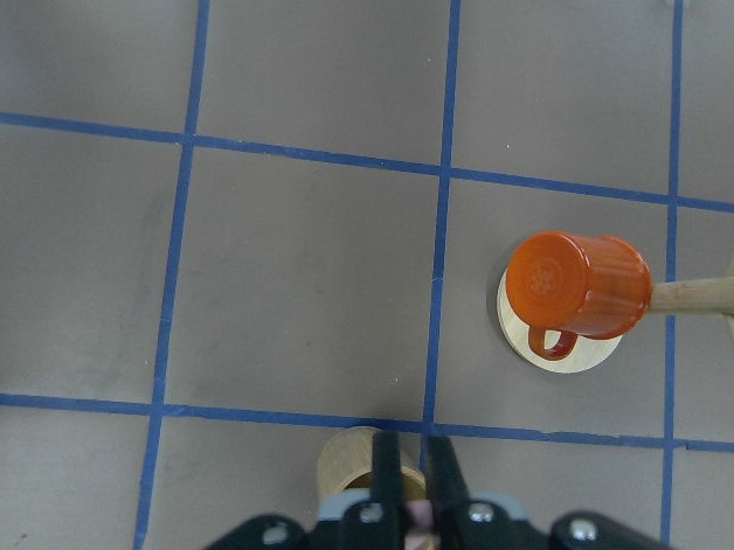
please estimate depth for pixel (113, 521)
Answer in cm.
45.5 cm, roughly.
What's the distance to pixel (642, 488) from the camera position? Answer in cm.
Depth: 51.2 cm.
Depth estimate for pixel (604, 171), please. Answer in cm.
It's 53.2 cm away.
